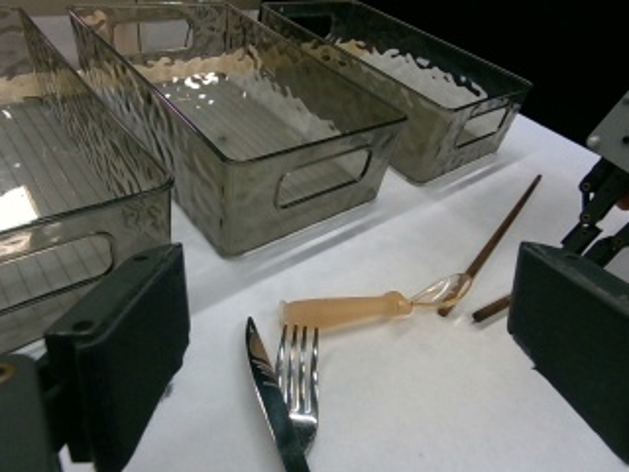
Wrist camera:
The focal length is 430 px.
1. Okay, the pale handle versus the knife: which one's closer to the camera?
Looks like the knife.
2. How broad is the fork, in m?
That'd be about 0.02 meters.
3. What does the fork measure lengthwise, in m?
Probably 0.06 meters.
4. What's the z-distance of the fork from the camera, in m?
Estimated at 0.23 meters.
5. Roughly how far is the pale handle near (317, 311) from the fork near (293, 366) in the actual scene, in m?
Looks like 0.03 meters.
